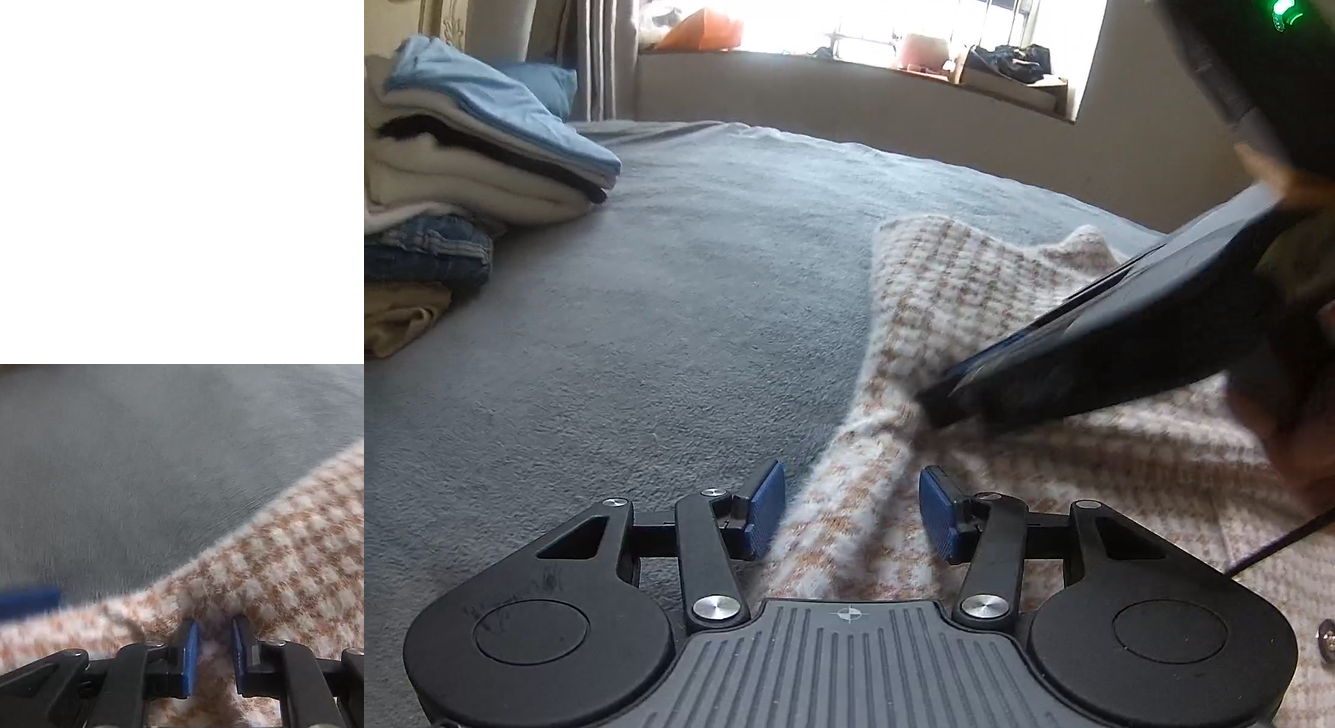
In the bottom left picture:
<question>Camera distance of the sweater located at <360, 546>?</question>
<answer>16 centimetres</answer>
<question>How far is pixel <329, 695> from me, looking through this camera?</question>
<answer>7 centimetres</answer>
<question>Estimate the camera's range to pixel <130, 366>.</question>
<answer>29 centimetres</answer>
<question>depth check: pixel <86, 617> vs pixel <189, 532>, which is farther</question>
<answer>pixel <189, 532></answer>
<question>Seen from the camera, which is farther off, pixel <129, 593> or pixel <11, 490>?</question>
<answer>pixel <11, 490></answer>
